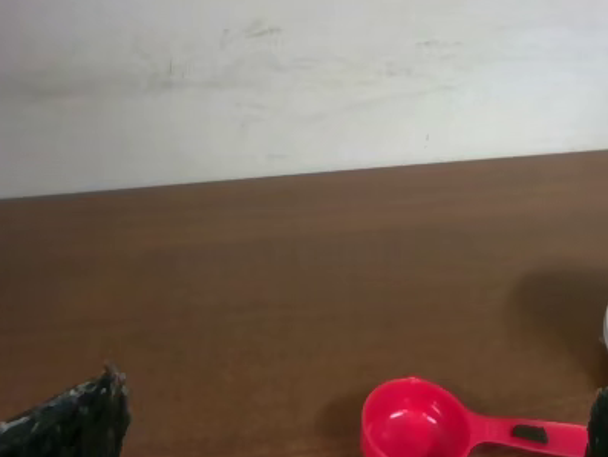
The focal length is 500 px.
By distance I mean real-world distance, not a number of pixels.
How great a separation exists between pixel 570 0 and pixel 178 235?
0.50m

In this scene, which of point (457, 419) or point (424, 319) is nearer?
point (457, 419)

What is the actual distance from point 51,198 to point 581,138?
664 mm

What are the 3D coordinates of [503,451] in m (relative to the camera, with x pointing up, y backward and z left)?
(-0.125, -0.264, -0.111)

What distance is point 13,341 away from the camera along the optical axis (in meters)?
0.41

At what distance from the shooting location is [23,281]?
48.1 centimetres

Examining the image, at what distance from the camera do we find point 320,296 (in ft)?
1.33

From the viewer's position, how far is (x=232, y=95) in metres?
0.59

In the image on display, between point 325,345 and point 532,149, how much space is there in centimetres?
41.7

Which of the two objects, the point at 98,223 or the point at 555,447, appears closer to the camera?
the point at 555,447

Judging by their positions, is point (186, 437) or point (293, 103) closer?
point (186, 437)

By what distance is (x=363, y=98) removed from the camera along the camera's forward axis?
58.5cm

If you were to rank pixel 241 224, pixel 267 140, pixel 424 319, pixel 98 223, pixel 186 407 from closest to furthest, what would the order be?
1. pixel 186 407
2. pixel 424 319
3. pixel 241 224
4. pixel 98 223
5. pixel 267 140

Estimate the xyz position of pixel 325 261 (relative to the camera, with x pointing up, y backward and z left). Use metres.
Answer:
(-0.030, -0.452, -0.021)

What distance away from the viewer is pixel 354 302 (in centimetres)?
39.6

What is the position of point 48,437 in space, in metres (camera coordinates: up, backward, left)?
(-0.031, -0.077, 0.037)

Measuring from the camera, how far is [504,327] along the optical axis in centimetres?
34.8

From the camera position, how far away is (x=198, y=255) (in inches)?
19.20

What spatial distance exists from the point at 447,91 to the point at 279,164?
22.3 cm

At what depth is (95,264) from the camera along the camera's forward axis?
0.49 m

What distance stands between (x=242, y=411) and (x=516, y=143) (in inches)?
18.79

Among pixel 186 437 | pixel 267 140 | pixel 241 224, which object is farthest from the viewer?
pixel 267 140

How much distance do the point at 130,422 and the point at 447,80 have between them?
0.47 meters
